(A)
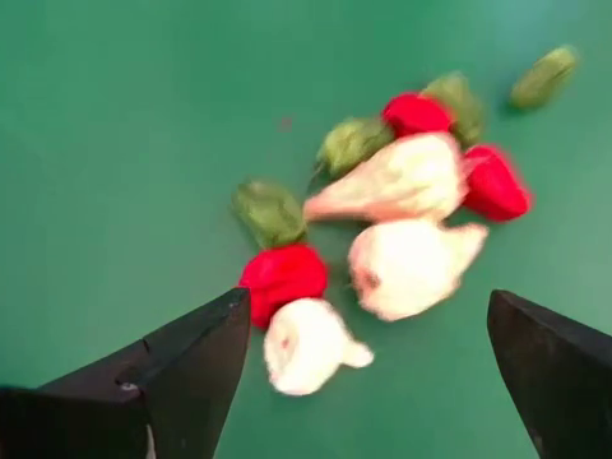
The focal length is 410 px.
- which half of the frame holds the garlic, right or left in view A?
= right
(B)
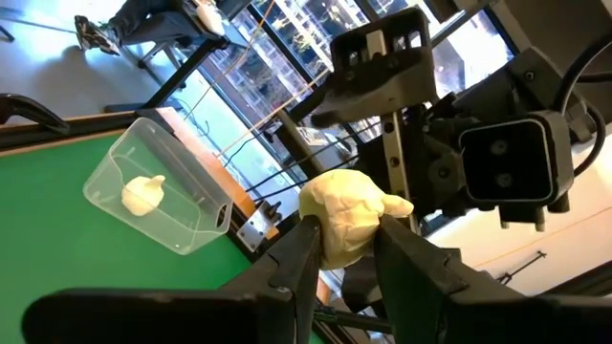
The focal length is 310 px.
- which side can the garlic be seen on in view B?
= left
